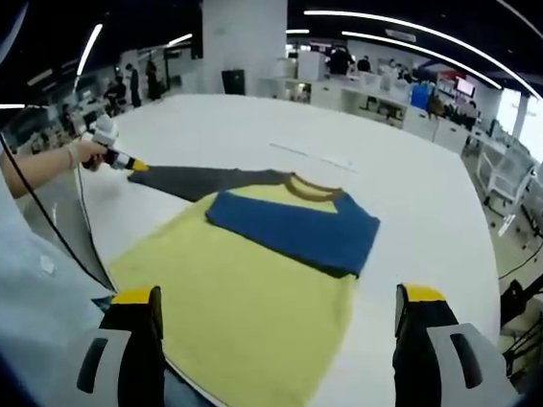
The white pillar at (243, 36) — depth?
2.212 m
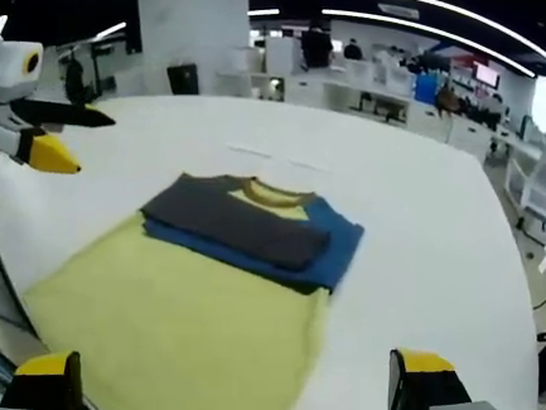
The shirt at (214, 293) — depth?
0.291 m
